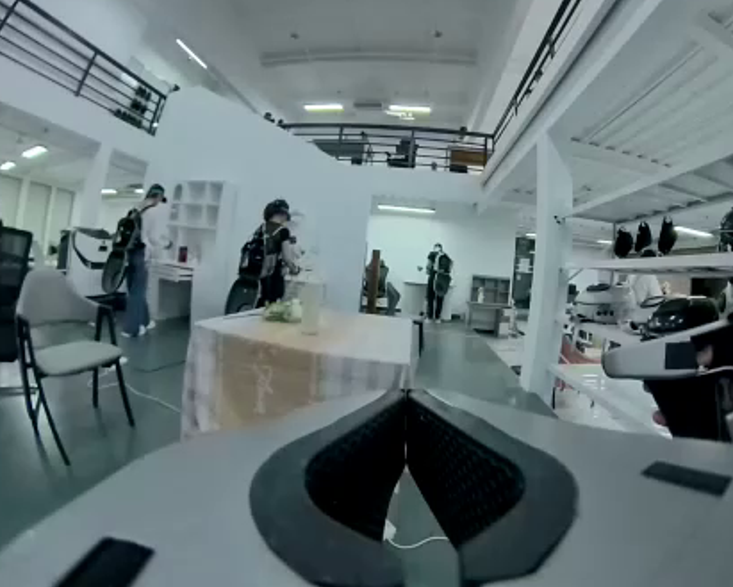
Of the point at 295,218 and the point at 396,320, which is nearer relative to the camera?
the point at 396,320

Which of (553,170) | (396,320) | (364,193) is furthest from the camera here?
(364,193)

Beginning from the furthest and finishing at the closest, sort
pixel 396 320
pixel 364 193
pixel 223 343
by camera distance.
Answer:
pixel 364 193 > pixel 396 320 > pixel 223 343

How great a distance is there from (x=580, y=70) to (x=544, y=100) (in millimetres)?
585

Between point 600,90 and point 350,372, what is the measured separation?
7.620ft

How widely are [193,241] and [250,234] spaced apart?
0.879m

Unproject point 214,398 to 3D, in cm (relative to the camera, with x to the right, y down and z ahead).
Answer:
(-48.8, 34.4, 81.3)

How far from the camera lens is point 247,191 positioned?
3.328m

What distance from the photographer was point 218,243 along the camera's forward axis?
3268 mm

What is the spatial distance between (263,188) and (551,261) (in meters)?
3.412

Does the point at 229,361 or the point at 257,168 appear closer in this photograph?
the point at 229,361

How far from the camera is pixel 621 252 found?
5.425 ft

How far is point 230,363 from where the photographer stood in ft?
2.633

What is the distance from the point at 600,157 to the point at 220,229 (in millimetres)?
4667

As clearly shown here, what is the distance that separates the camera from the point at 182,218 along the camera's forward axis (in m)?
3.348

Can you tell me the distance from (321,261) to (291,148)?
156.4 centimetres

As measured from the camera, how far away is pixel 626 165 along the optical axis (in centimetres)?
199.4

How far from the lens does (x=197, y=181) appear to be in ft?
10.657

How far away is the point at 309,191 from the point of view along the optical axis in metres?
3.220

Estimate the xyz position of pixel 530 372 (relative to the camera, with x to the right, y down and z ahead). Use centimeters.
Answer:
(137.2, 71.0, 203.0)

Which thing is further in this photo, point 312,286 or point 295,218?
point 295,218

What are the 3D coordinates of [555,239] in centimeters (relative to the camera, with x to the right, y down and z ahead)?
(155.1, -41.1, 185.6)

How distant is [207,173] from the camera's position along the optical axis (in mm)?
3386
